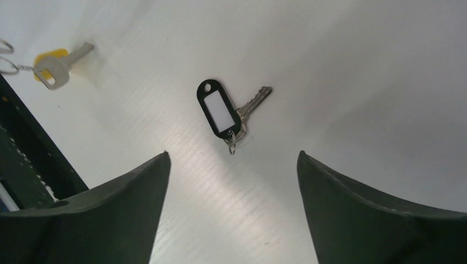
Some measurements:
[request] Scanning the image like a line of English text, which would you come to first, the black-tagged key located at (224, 120) or the yellow-tagged key located at (60, 52)? Return JSON.
[reply] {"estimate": "the yellow-tagged key"}
[request] From the camera's view, which side of the black-tagged key located at (224, 120) should I push, left or right, to slide it toward the yellow-tagged key located at (60, 52)? Return JSON.
[reply] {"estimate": "right"}
